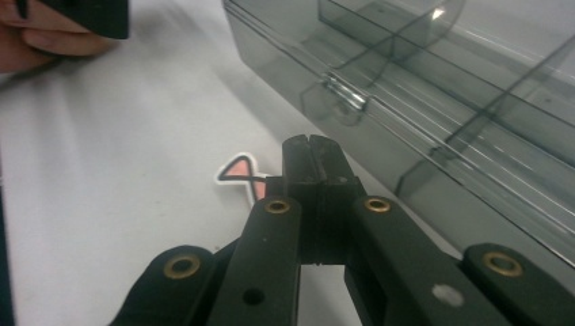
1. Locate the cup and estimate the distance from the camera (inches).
I don't see any cup in this image.
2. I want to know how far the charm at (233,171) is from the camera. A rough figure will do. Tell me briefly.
Looks like 5 inches.
